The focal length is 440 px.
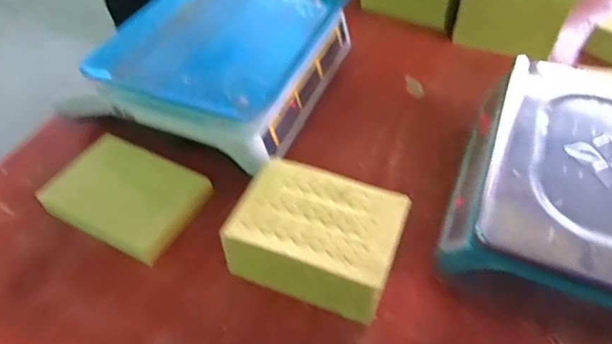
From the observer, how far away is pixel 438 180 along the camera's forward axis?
56.7 centimetres

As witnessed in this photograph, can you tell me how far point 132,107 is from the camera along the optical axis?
0.53 meters

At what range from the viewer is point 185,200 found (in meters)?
0.55

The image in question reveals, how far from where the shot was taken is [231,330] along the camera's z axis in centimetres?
44.1

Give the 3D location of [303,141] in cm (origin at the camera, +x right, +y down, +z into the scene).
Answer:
(-0.2, -4.2, 61.7)

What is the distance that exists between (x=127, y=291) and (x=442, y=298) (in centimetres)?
33.3

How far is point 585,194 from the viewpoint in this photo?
42.4 centimetres

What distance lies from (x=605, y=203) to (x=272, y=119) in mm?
363

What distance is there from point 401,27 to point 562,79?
0.32m

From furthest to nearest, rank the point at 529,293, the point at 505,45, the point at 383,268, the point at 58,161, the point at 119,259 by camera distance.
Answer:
1. the point at 505,45
2. the point at 58,161
3. the point at 119,259
4. the point at 529,293
5. the point at 383,268

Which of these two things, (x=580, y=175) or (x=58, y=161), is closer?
(x=580, y=175)

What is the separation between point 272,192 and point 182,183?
146 mm

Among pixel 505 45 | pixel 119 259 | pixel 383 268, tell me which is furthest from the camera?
pixel 505 45

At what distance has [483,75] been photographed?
27.23 inches

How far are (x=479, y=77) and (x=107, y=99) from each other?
535 millimetres

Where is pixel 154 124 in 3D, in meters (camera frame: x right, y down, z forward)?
(-0.180, -0.057, 0.541)

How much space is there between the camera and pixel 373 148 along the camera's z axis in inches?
23.84

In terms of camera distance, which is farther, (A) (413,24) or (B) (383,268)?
(A) (413,24)

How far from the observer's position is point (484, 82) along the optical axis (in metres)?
0.68

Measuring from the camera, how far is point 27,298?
465mm

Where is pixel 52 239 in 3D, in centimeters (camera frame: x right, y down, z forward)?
(-29.0, 7.9, 51.8)

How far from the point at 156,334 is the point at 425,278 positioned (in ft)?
0.93
